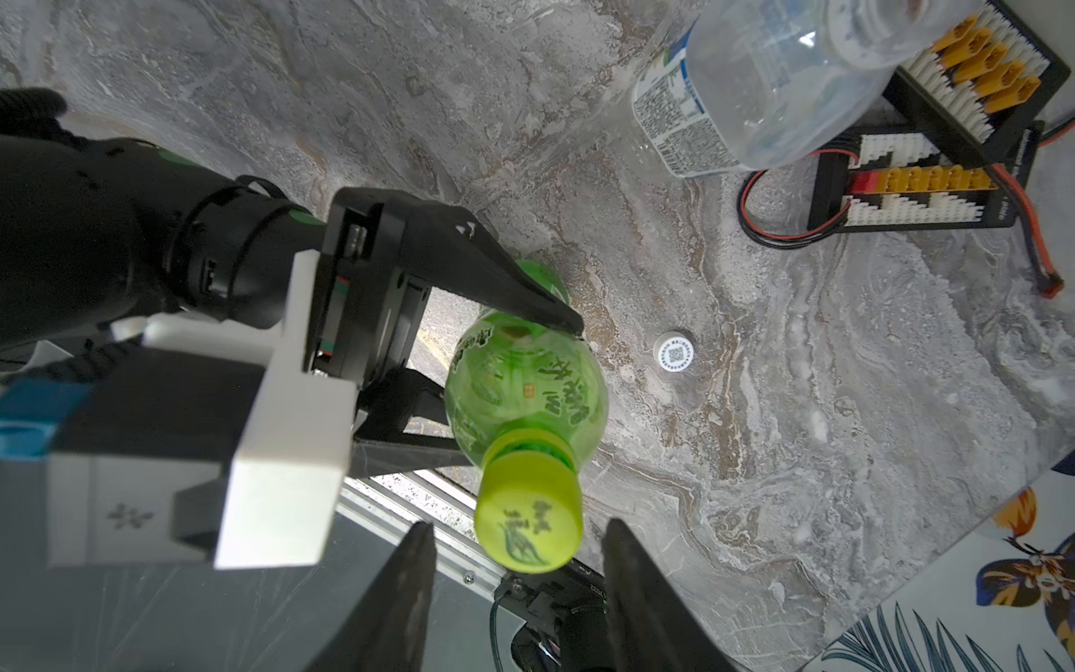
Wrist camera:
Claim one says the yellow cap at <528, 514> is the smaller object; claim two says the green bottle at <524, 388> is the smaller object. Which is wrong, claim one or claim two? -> claim two
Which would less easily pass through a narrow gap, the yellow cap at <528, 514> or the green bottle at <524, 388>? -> the green bottle
